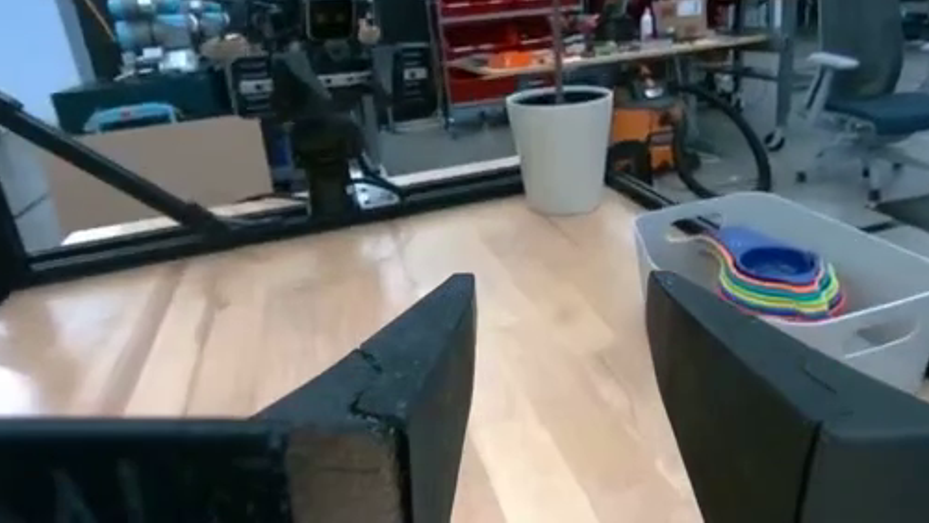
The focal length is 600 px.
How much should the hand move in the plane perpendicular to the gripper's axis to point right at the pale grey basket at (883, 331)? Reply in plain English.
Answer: Move 8.5in to the right and 5.7in down to align with the pale grey basket.
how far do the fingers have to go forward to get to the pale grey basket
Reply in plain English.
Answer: About 8.3in along the axis.
